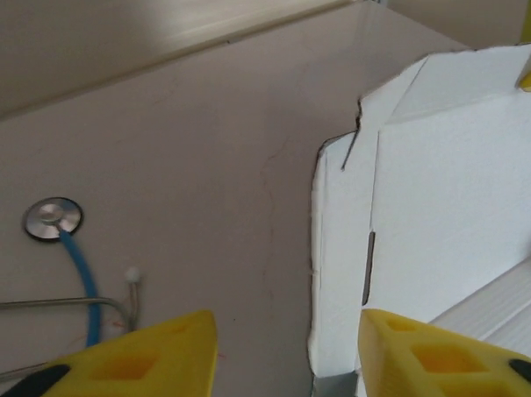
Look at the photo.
Question: Suppose you stand behind the camera facing the same way. Which shoulder, right or left, is the stethoscope at pixel (51, 221) closer to?
Answer: left

Question: If the robot grabbed at the view's centre and missed the stethoscope at pixel (51, 221), which way should the next attempt move, left or right?
Answer: left

